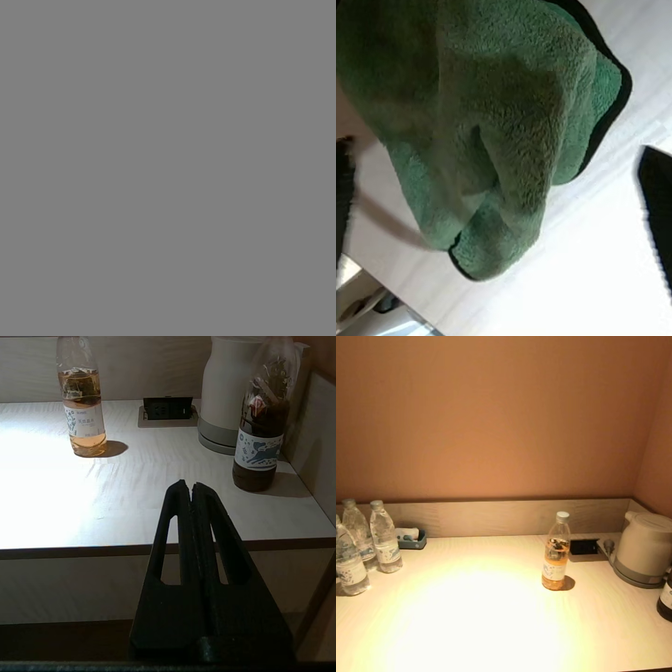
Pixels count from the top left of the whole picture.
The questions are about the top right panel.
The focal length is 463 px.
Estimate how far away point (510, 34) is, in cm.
18.1
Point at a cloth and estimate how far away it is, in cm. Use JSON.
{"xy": [476, 96], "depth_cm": 17.8}
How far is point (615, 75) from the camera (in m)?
0.256
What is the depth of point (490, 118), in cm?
17.7
